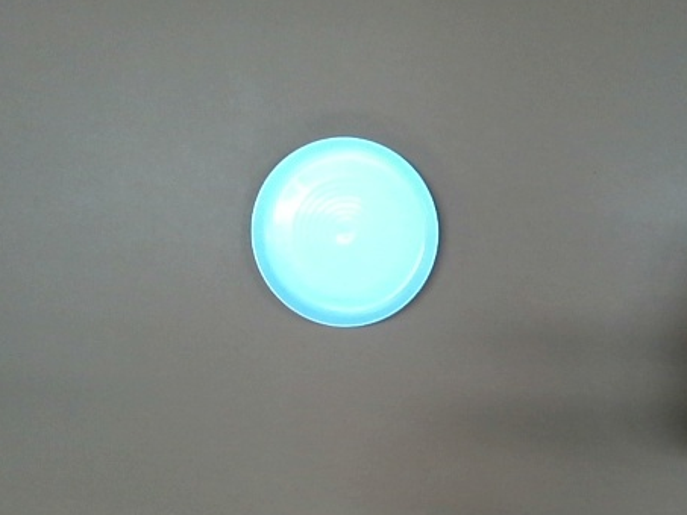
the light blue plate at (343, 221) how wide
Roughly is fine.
19 cm

